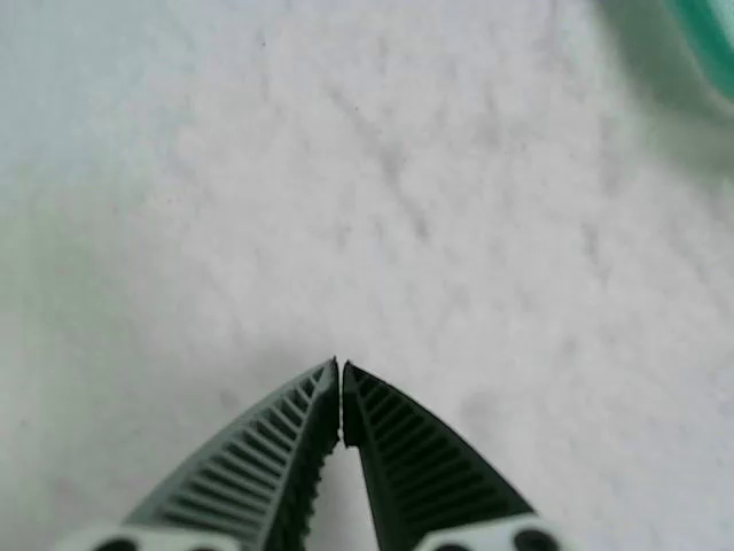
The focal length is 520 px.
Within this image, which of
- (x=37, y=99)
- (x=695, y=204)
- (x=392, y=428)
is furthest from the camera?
(x=37, y=99)

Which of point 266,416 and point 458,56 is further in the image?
point 458,56

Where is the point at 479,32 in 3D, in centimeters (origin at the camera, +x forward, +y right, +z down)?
(15.6, 3.3, -7.3)

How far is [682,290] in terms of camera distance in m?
0.134

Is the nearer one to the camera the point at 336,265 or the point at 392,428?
the point at 392,428

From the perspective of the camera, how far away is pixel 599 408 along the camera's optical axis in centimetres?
13.4

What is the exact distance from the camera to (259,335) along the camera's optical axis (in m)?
0.152

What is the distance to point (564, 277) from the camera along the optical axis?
5.53 inches

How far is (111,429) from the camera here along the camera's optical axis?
0.155 meters

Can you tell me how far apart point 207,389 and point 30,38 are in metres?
0.143

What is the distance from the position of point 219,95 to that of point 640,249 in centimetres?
13.4

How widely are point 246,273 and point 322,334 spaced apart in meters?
0.030

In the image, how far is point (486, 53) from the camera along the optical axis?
0.155 metres

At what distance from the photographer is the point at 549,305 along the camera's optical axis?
14.0cm

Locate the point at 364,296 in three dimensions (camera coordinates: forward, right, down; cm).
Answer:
(14.9, -0.1, 0.6)

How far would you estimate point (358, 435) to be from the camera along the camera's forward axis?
0.112m

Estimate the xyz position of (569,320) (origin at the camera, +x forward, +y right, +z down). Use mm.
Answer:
(138, 53, 12)

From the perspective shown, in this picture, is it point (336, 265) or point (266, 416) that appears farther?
point (336, 265)

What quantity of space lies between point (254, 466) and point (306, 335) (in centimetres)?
5.8

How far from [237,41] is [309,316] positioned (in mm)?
94

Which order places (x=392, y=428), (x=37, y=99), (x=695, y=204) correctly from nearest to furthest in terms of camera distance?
1. (x=392, y=428)
2. (x=695, y=204)
3. (x=37, y=99)

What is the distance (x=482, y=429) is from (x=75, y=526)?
122 mm

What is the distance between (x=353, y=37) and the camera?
16.3 centimetres
